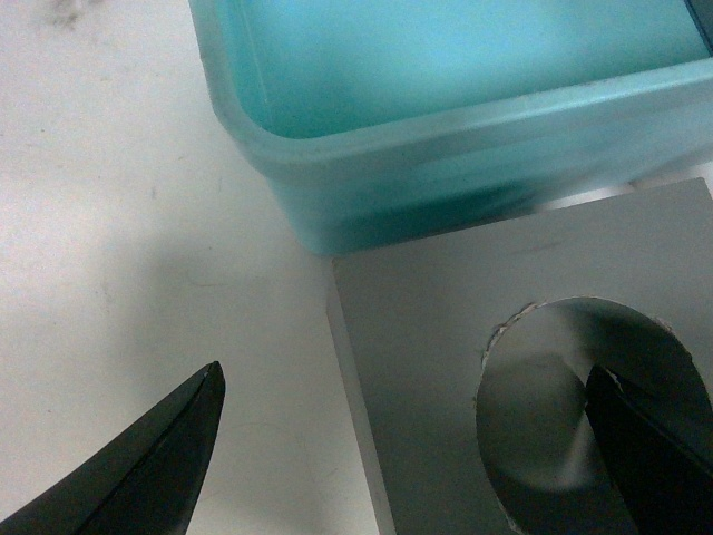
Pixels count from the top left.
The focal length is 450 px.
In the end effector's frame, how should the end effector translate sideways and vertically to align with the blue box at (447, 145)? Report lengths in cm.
right: 0.8cm, then up: 4.9cm
